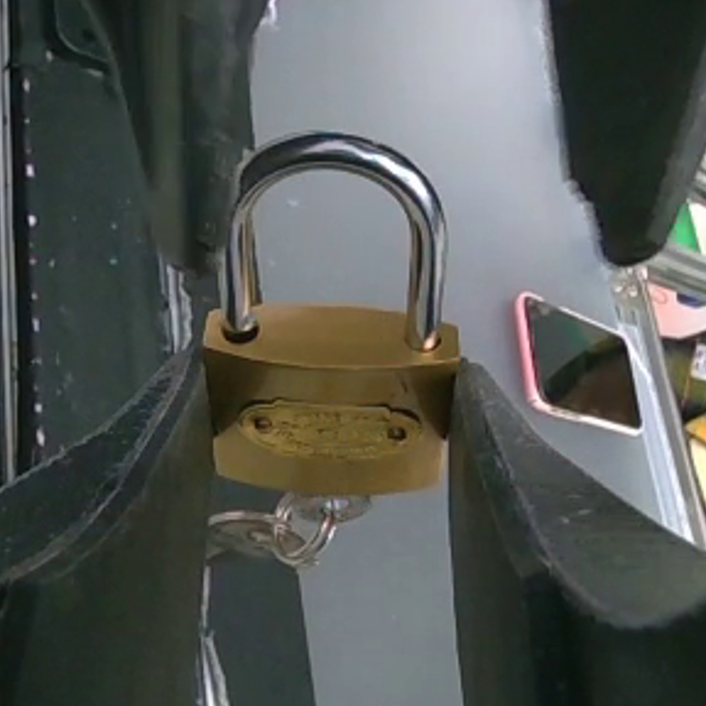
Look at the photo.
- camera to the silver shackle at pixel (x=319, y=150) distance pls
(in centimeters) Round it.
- The silver shackle at pixel (x=319, y=150) sits about 13 centimeters away.
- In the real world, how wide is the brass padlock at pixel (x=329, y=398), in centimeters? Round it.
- My estimate is 3 centimeters.
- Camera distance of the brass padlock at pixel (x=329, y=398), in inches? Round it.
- It's roughly 5 inches from the lens.
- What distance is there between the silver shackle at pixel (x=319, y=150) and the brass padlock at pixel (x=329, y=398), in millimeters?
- Roughly 36 millimeters in a straight line.
